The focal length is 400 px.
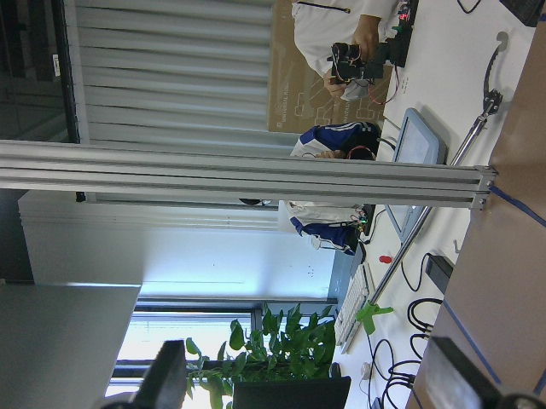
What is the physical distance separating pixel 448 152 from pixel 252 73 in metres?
2.662

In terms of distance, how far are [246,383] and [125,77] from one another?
2966mm

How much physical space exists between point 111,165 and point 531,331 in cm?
60.5

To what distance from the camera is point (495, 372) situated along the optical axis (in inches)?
23.02

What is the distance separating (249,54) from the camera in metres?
3.240

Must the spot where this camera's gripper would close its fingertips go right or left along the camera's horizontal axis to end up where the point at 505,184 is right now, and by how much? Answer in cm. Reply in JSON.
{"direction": "right", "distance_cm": 32.4}

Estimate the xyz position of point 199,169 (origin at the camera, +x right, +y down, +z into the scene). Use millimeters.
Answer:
(-106, -50, 557)

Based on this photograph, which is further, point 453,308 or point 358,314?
point 358,314

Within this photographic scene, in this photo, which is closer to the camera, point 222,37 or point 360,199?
point 360,199

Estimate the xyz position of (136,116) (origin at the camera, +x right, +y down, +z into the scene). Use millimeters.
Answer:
(-1191, -759, 3408)

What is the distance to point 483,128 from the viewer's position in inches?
29.48

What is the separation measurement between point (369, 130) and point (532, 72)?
40.82 inches

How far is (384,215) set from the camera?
1213mm

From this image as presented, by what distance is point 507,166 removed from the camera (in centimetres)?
57.4

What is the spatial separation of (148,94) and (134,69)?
0.219 m

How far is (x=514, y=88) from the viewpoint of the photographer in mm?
681

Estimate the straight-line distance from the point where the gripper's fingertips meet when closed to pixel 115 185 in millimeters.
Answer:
467

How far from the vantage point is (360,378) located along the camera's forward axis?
1.368 m

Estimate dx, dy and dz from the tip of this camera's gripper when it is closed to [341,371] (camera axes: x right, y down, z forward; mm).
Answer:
(258, 615, 1439)

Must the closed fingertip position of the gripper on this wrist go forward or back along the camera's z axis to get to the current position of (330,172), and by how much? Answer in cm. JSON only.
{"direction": "forward", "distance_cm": 41.8}

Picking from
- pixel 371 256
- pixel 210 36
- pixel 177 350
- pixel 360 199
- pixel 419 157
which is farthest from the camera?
pixel 210 36

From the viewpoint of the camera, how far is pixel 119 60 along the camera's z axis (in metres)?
3.233

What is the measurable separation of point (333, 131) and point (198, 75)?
81.53 inches

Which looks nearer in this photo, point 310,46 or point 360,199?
point 360,199

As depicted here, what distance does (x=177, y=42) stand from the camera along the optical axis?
319.0cm

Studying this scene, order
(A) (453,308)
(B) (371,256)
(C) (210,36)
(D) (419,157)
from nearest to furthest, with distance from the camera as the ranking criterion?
1. (A) (453,308)
2. (D) (419,157)
3. (B) (371,256)
4. (C) (210,36)

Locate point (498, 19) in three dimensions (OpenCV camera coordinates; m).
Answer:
(0.413, -0.342, 0.727)
